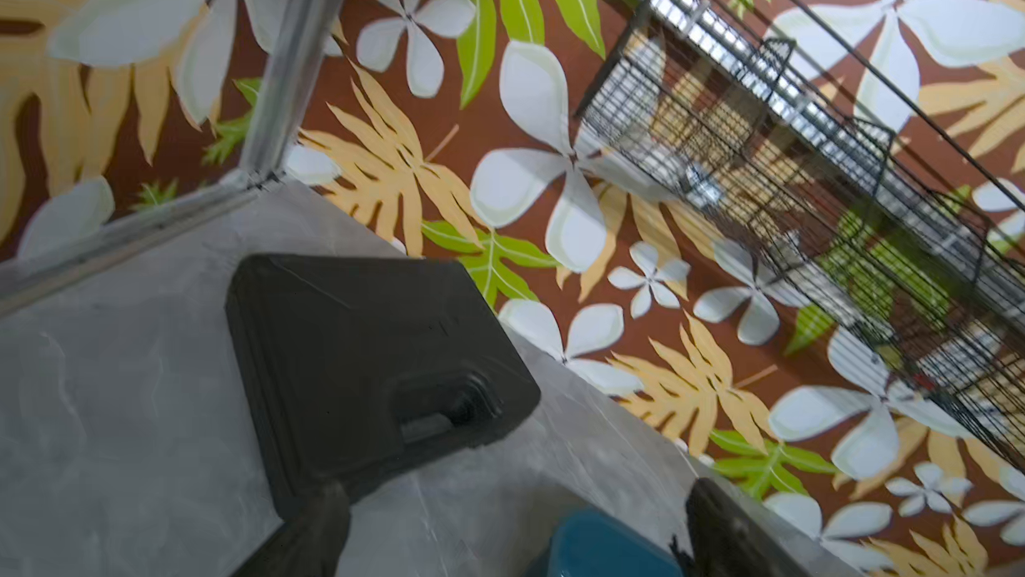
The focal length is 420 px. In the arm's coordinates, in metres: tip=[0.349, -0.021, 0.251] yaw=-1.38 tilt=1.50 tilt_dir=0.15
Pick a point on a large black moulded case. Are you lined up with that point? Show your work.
Large black moulded case: pixel (361, 365)
Where the gripper would land, going straight down: below the picture
Offset right in the picture ≈ -0.022 m
Offset up in the picture ≈ 0.178 m
Picture right, in the arm's axes = (cos(yaw), sin(yaw)) = (cos(-1.38), sin(-1.38)) = (0.190, -0.982)
Picture up, in the arm's axes = (-sin(yaw), cos(yaw)) = (0.982, 0.190)
Move = offset right * picture right + offset up * picture up = -0.022 * (0.190, -0.982) + 0.178 * (0.982, 0.190) = (0.171, 0.055) m
Goal = tip + move = (0.349, -0.021) + (0.171, 0.055) = (0.520, 0.034) m
Length of the move = sqrt(0.171^2 + 0.055^2) = 0.180 m
Lined up (within 0.02 m)? 0.180 >= 0.02, so no
